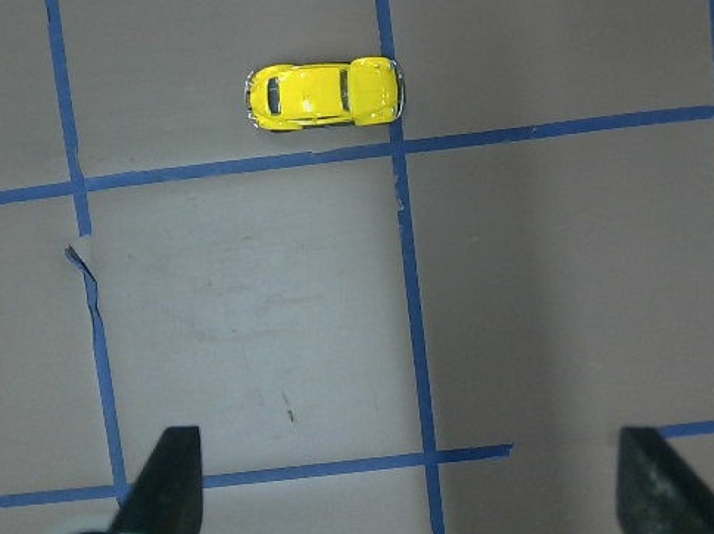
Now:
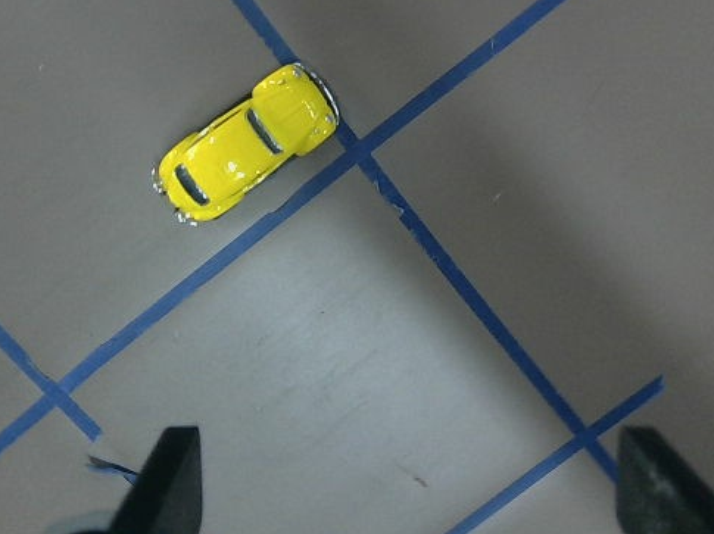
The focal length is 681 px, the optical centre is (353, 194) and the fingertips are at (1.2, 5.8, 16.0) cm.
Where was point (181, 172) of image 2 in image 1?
[272, 83]
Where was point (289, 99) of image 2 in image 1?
[374, 80]
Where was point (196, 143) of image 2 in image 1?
[292, 71]
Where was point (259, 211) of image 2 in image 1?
[304, 146]
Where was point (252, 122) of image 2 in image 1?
[341, 79]
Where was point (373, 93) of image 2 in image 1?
[432, 113]
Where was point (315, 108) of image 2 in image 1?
[388, 98]
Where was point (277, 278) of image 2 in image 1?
[285, 201]
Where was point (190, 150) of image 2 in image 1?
[286, 73]
